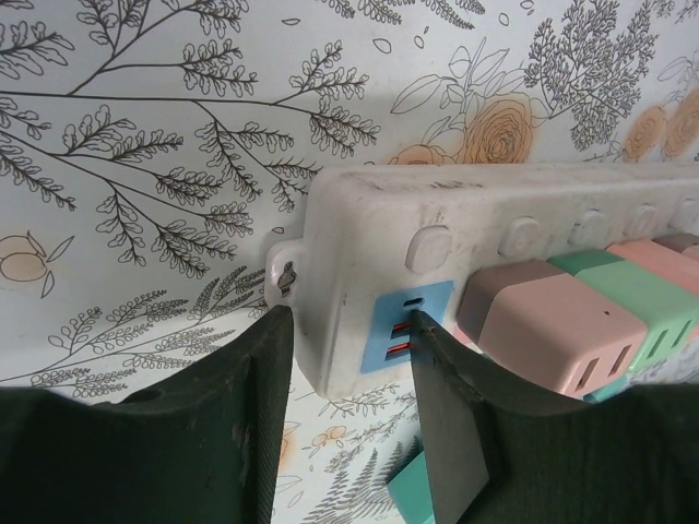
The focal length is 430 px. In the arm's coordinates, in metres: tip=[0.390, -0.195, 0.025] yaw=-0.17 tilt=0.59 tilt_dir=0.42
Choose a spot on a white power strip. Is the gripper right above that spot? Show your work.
White power strip: at (391, 231)
Spot straight below the gripper: (348, 316)
Offset right in the picture ≈ 0.007 m
Offset up in the picture ≈ 0.037 m
Picture right, in the arm's axes = (cos(yaw), sin(yaw)) = (cos(-0.17), sin(-0.17)) = (0.986, -0.169)
Picture up, in the arm's axes = (-sin(yaw), cos(yaw)) = (0.169, 0.986)
Move = offset right × picture right + offset up × picture up = 0.007 × (0.986, -0.169) + 0.037 × (0.169, 0.986) = (0.013, 0.035) m
Target = tip + move = (0.390, -0.195) + (0.013, 0.035) = (0.403, -0.160) m
Length of the move = √(0.013² + 0.035²) = 0.037 m
Lined up (within 0.02 m)? 0.037 ≥ 0.02, so no
